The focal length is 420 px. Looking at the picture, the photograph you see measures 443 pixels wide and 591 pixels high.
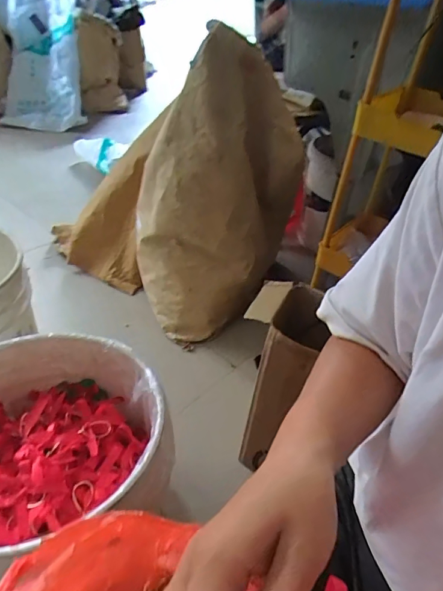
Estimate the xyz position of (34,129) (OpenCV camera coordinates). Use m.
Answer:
(-0.971, -0.859, 2.241)

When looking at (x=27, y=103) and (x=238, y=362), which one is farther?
(x=27, y=103)

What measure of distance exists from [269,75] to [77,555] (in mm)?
947

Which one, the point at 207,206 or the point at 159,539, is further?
the point at 207,206

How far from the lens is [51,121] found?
228.5 cm

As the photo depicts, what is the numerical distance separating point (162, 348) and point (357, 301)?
0.792m

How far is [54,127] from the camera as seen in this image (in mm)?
2316

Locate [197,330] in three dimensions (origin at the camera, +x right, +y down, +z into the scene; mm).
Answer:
(-63, 90, 1080)

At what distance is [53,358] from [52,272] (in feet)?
2.338

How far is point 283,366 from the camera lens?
0.678m

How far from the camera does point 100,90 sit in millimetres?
2551

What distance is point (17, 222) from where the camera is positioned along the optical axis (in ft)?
5.227

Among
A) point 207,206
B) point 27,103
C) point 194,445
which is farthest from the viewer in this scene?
point 27,103

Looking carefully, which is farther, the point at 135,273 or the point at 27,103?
the point at 27,103

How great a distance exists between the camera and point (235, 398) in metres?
0.958

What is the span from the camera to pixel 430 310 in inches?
10.37

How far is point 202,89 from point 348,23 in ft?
1.203

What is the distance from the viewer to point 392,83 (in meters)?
0.832

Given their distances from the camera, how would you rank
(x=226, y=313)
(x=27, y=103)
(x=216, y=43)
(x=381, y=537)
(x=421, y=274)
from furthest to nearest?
(x=27, y=103), (x=226, y=313), (x=216, y=43), (x=381, y=537), (x=421, y=274)

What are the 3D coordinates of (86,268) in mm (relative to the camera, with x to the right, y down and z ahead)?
(-408, -82, 1285)

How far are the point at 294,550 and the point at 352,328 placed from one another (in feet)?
0.655

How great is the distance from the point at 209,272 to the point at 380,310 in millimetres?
759

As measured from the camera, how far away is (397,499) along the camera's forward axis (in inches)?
11.31
